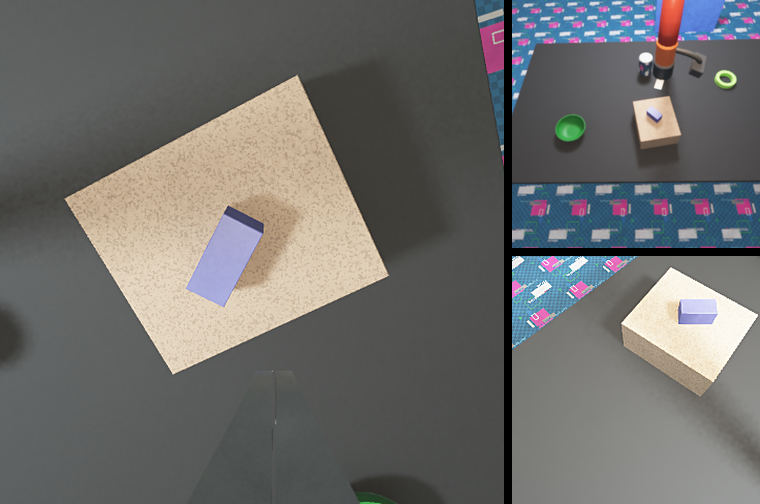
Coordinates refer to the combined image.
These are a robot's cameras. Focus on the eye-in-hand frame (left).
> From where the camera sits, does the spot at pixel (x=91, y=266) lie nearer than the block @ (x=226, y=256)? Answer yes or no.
no
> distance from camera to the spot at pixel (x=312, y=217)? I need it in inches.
14.8 inches
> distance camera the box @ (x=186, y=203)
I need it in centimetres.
37.7 centimetres
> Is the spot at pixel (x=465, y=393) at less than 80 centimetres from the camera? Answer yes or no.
yes
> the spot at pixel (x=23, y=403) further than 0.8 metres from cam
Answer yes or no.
no
